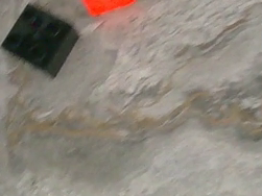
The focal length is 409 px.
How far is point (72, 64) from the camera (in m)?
0.245
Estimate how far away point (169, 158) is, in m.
0.227
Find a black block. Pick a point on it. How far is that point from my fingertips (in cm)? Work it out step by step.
Where the fingertips would meet: pixel (152, 194), depth ~ 9.3 cm
Black block: pixel (39, 40), depth ~ 23.1 cm
Ahead = object depth - fingertip depth = 23.1 - 9.3 = 13.8 cm
Right of the fingertips ~ -6.2 cm
Down from the fingertips ~ -3.5 cm
Straight-line distance = sqrt(ahead**2 + right**2 + down**2) = sqrt(13.8**2 + (-6.2)**2 + (-3.5)**2) = 15.5 cm
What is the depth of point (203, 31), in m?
0.247
